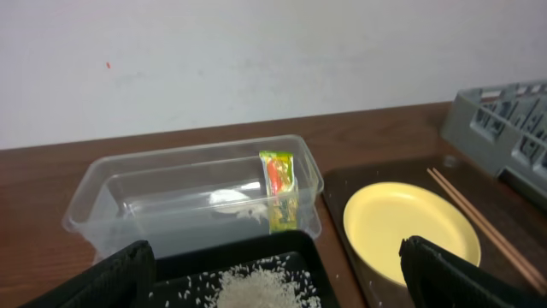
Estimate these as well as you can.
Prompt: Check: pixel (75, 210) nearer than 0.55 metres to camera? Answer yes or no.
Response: Yes.

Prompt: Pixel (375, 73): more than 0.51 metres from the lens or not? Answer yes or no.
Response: Yes.

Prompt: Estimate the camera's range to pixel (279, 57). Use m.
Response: Approximately 0.589 metres.

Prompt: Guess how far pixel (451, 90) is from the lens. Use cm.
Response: Approximately 72.6 centimetres.

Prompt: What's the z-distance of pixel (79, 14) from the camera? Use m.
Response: Approximately 0.476 metres.

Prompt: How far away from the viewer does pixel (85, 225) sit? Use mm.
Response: Approximately 305 millimetres.

